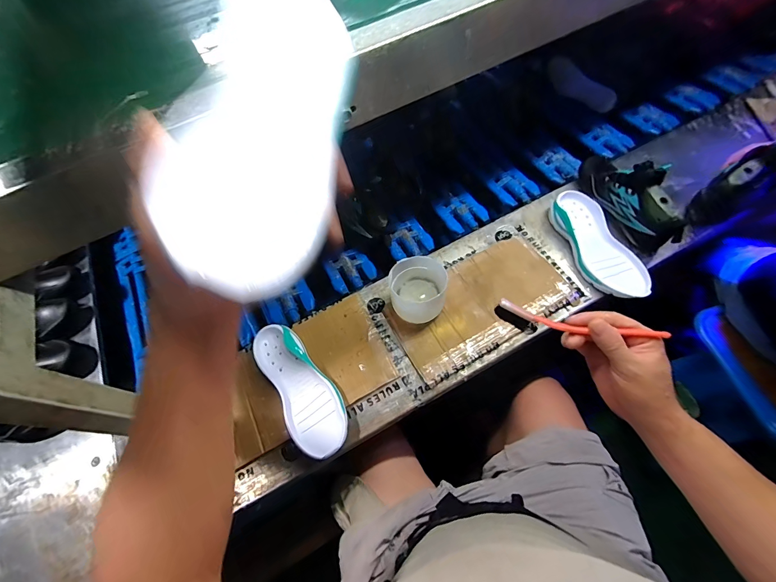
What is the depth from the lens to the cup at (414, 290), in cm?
58.5
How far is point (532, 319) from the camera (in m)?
0.35
